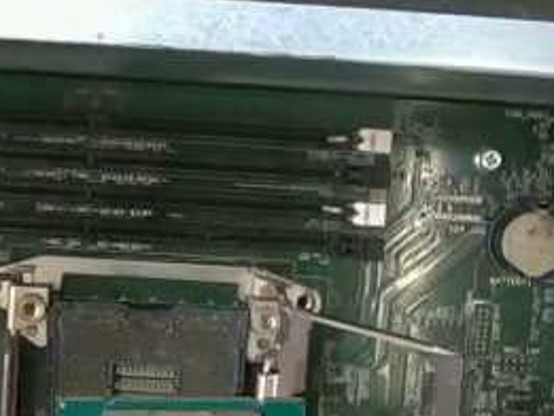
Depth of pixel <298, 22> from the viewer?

10.3 cm

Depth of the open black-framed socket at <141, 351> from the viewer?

25.0 cm

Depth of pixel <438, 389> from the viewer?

27.2 cm

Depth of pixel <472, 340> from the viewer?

27.3 cm

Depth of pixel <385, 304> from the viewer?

26.7 cm

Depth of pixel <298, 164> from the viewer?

25.5 cm

